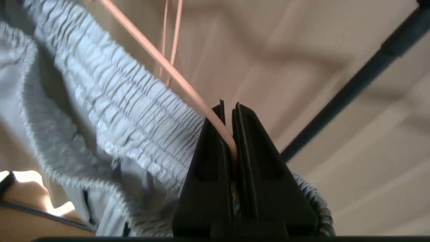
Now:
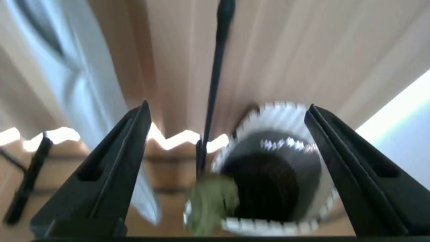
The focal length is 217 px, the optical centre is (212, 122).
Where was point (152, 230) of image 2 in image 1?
out of view
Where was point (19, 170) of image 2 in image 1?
out of view
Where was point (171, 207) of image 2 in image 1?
out of view
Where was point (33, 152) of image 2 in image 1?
out of view
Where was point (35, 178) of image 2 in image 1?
out of view
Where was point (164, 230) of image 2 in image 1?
out of view
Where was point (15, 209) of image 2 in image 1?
out of view
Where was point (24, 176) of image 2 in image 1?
out of view
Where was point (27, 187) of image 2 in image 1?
out of view
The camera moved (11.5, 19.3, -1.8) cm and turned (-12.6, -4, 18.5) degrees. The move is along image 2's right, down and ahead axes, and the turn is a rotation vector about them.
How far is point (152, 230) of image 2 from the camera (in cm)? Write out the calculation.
In image 1: out of view, so can't triangulate
Estimated depth ≈ 86.8 cm
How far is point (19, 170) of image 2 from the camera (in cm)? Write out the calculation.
In image 1: out of view, so can't triangulate
Estimated depth ≈ 91.0 cm
